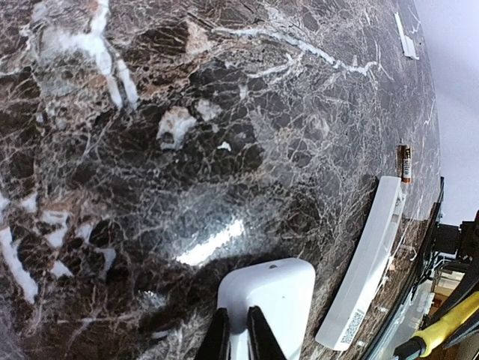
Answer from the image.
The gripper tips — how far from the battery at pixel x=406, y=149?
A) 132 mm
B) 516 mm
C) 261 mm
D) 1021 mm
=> C) 261 mm
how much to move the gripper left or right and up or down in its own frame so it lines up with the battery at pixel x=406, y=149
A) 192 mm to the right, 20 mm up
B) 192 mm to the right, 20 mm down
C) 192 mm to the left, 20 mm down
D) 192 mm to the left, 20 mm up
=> A) 192 mm to the right, 20 mm up
